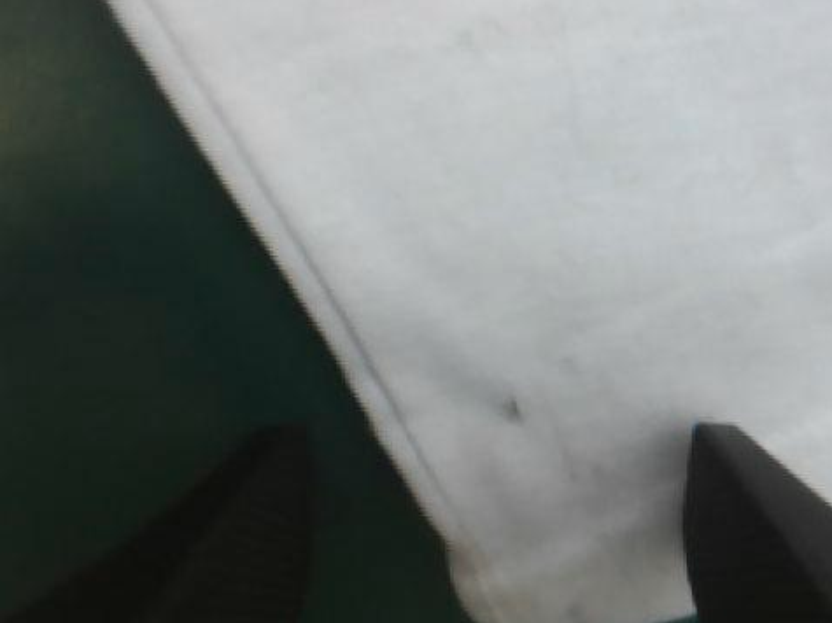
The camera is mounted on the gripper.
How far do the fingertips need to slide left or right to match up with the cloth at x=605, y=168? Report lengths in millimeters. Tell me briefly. Maybe 12 mm right.
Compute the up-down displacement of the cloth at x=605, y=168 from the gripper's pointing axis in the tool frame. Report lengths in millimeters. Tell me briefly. Go 44 mm up.
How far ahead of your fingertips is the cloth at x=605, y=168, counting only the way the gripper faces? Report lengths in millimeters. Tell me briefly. Looks like 5 mm.
